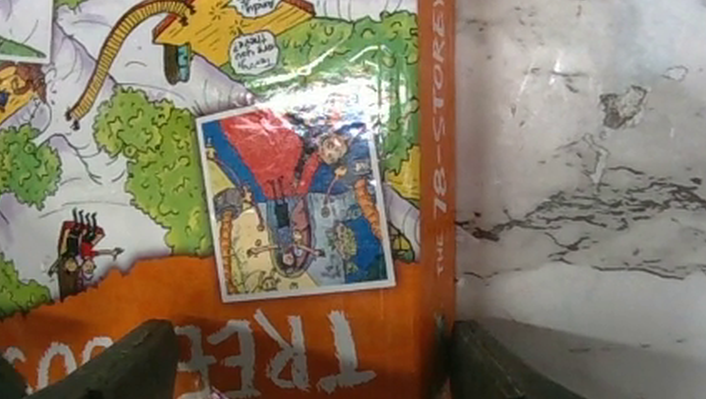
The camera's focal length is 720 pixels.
camera to the spot at pixel 79,266 distance pls
Answer:
15.9 centimetres
Camera distance of the spot at pixel 558,325?
Answer:
14.2 centimetres
Kindly provide the distance between the spot at pixel 558,325 and the spot at pixel 277,305.
Answer:
5.6 centimetres
i need the depth for the spot at pixel 302,93
Answer:
13.7 centimetres
Based on this photo, what's the distance between the spot at pixel 218,258 and the spot at pixel 167,230?
Answer:
1.4 centimetres
How far does the camera sit from the spot at pixel 218,258?
Answer:
14.5 centimetres
What's the length of the vector from the spot at pixel 388,368 to the spot at pixel 302,93?
Answer:
5.4 centimetres
